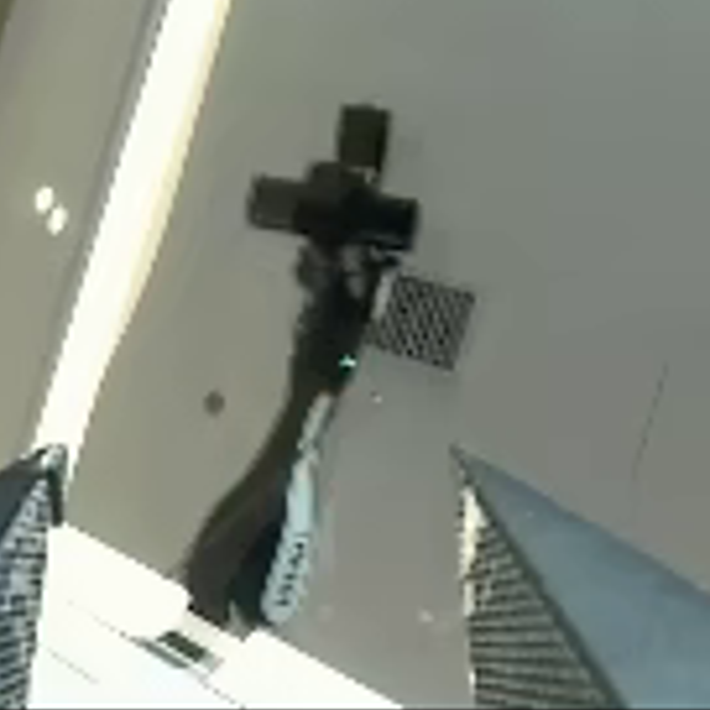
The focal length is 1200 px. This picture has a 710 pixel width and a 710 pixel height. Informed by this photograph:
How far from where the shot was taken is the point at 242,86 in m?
0.620

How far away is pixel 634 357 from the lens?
0.477 meters

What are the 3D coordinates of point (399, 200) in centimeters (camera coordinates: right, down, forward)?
(2.0, -7.0, 55.1)

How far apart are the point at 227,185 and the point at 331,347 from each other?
114 millimetres

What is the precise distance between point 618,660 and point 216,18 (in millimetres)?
568

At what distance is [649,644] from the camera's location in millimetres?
113

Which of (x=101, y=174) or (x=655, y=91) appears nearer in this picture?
(x=655, y=91)

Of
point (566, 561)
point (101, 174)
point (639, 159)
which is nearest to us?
point (566, 561)

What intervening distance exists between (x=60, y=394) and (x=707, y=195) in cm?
36.3

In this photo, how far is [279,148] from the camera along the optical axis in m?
0.601

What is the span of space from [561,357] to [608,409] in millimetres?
28

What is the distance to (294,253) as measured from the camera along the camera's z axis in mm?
589

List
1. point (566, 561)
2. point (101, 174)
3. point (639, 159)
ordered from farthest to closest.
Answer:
point (101, 174) → point (639, 159) → point (566, 561)

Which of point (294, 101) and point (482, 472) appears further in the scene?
point (294, 101)

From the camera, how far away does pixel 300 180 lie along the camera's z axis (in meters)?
0.589

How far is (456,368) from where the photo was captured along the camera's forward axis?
527mm

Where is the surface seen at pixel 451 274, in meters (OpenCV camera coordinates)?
(0.042, -0.036, 0.533)

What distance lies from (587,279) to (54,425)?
0.315m

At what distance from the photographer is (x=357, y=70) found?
58.1 cm

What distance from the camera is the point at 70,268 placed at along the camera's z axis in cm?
67.9

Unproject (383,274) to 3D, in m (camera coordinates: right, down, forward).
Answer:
(0.013, -0.037, 0.553)

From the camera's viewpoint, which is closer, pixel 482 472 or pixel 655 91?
pixel 482 472

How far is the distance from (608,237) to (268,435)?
18.8 centimetres
